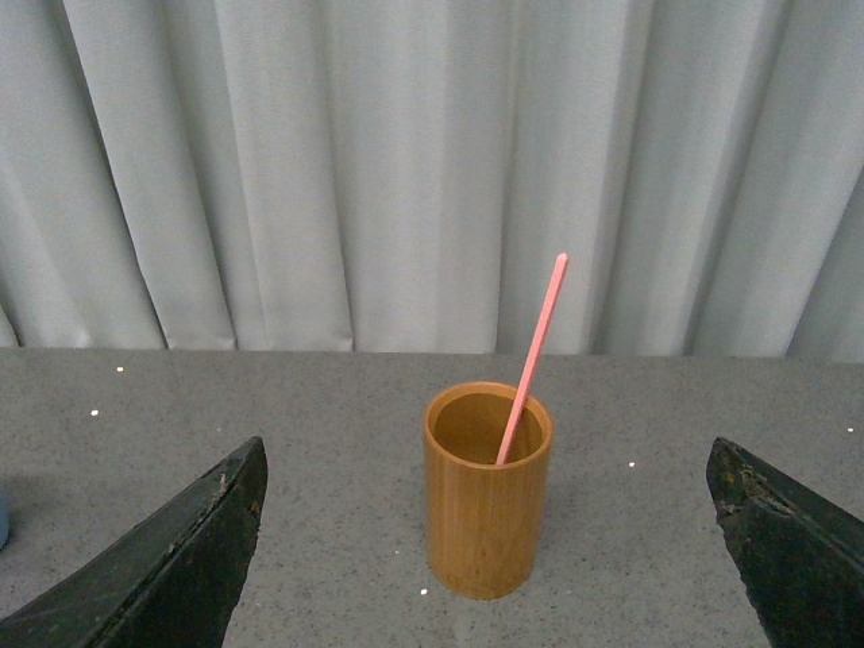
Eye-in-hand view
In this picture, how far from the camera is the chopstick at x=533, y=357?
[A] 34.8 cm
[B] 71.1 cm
[A] 34.8 cm

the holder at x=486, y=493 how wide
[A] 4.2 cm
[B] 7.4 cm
[B] 7.4 cm

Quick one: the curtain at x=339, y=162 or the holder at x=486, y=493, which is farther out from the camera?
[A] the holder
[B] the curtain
[B] the curtain

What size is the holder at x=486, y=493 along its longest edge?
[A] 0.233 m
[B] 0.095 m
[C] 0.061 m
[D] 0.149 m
[D] 0.149 m

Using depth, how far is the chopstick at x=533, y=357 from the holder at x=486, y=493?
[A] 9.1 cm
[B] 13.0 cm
[A] 9.1 cm

